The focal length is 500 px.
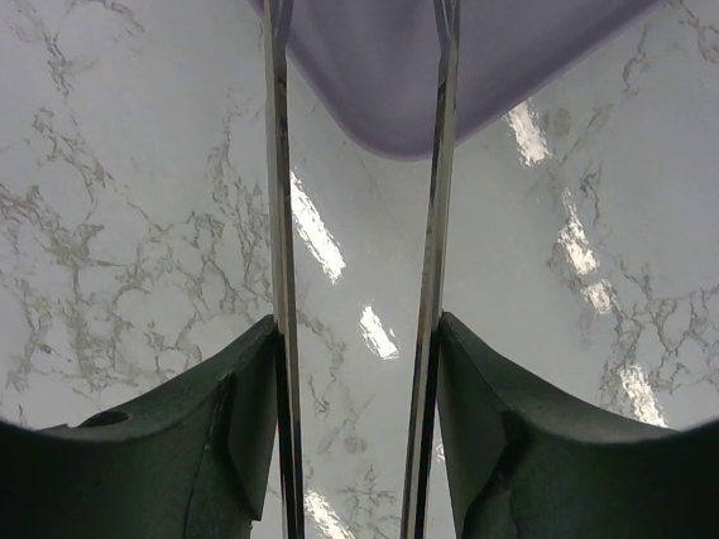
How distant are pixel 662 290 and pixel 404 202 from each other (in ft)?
0.42

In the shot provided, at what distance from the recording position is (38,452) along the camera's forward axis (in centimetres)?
4.2

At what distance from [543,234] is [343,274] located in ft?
0.31

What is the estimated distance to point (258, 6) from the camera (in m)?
0.19

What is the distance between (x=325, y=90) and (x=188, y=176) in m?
0.07

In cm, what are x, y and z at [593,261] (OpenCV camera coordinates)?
(10.9, -0.4, 22.9)

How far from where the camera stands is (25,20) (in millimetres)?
208

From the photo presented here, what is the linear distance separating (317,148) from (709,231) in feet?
0.59

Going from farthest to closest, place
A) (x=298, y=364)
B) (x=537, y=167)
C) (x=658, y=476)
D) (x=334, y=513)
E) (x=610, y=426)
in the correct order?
(x=334, y=513), (x=298, y=364), (x=537, y=167), (x=610, y=426), (x=658, y=476)

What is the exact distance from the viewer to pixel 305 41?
0.656 feet

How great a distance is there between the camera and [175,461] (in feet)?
0.21

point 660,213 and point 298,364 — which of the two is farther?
point 298,364

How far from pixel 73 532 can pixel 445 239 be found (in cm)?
19.8

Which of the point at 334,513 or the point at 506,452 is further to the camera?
the point at 334,513

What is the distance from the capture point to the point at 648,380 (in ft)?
0.82

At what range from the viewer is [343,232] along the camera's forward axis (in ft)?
0.76

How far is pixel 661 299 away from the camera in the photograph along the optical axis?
233 mm

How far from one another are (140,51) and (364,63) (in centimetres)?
9.6

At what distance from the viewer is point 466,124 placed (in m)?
0.21

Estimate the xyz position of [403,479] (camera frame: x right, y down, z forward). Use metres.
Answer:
(0.025, 0.120, 0.283)

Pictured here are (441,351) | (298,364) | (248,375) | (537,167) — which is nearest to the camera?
(248,375)

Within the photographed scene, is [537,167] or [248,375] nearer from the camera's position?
[248,375]

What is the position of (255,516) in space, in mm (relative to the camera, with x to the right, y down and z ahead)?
(-23, 56, 112)
